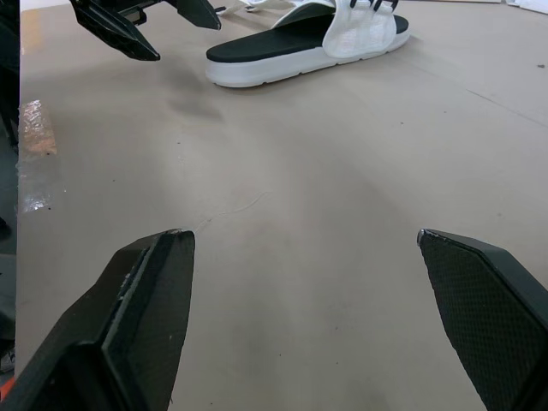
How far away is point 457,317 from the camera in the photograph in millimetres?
82

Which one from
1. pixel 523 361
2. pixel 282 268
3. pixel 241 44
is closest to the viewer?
pixel 523 361

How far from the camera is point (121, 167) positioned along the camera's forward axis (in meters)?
0.249

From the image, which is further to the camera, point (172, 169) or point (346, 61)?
point (346, 61)

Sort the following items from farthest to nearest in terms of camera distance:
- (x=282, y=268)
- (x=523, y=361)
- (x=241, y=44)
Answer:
(x=241, y=44), (x=282, y=268), (x=523, y=361)

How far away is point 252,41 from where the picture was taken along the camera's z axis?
34.9 cm

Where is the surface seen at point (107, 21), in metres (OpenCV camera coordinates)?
(-0.129, -0.143, 0.256)

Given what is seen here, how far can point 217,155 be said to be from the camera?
0.256m

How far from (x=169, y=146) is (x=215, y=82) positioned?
10.6 cm

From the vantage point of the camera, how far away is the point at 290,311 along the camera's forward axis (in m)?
0.158

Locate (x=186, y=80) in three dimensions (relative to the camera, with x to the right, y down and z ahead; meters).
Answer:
(-0.095, -0.136, 0.356)

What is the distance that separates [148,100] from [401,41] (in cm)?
30.3

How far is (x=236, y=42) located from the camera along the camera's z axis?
34.8 centimetres

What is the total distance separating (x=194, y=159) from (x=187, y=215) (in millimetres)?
59

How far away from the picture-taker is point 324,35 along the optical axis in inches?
14.00

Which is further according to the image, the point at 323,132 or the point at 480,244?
the point at 323,132

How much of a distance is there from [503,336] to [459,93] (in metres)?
0.326

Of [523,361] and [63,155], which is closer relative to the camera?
[523,361]

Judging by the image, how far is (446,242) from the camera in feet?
0.284

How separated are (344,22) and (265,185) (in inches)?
8.73

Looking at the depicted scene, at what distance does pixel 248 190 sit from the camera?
225 mm

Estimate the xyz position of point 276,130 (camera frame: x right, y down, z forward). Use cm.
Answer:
(0.0, -6.4, 27.9)

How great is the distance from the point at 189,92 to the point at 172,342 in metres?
0.304
